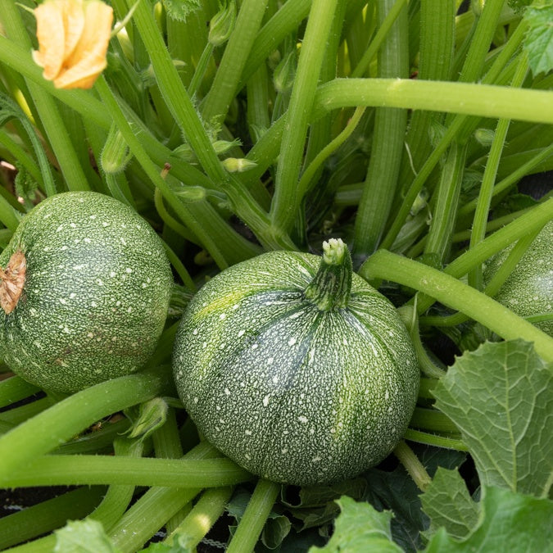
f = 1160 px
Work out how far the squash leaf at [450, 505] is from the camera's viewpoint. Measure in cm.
About 53.5 centimetres from the camera.
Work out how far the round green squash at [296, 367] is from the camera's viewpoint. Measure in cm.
About 56.8 centimetres from the camera.
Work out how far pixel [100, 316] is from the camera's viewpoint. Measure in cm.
About 58.0 centimetres from the camera.
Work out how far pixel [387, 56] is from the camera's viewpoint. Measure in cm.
About 68.0 centimetres from the camera.
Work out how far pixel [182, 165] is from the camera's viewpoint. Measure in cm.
About 63.6 centimetres from the camera.
